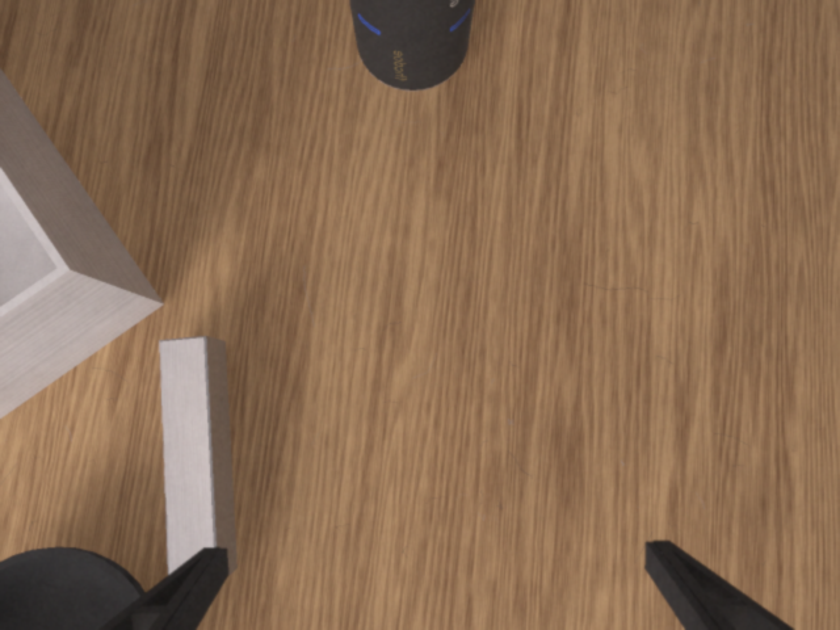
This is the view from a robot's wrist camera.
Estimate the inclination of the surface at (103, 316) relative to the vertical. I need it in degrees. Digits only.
0

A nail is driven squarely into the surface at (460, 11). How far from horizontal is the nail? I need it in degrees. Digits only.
0

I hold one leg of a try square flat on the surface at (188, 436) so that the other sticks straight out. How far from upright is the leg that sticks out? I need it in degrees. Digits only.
0

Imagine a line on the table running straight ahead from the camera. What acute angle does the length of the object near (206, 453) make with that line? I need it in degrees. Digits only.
8

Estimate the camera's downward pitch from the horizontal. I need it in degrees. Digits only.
82

